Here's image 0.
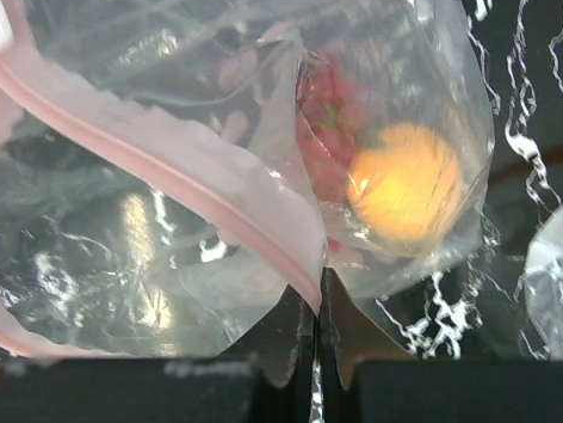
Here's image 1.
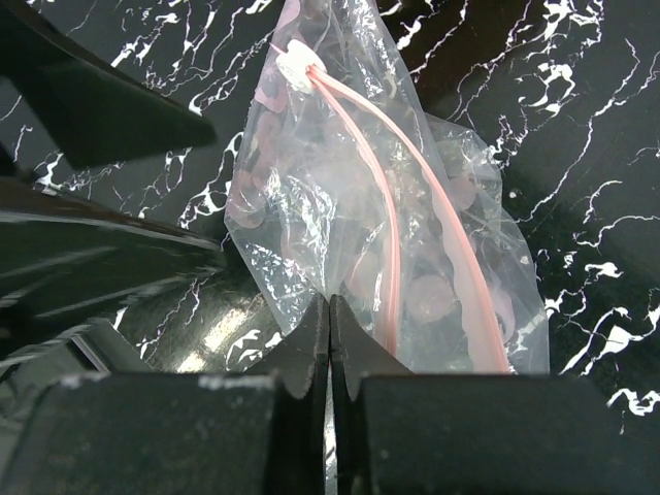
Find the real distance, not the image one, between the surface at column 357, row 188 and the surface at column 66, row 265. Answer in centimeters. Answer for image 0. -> approximately 24.0cm
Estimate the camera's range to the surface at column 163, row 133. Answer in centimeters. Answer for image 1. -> approximately 20.5cm
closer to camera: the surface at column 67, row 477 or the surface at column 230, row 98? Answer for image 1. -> the surface at column 67, row 477
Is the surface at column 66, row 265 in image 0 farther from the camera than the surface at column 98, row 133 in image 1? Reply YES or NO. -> YES
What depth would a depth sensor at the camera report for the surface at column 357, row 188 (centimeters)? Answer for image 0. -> approximately 32.5cm
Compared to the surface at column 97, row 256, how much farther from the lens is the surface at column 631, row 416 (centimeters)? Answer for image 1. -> approximately 13.6cm
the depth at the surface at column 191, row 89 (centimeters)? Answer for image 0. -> approximately 32.5cm
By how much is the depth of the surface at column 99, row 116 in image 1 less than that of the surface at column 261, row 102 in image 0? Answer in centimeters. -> 13.2cm
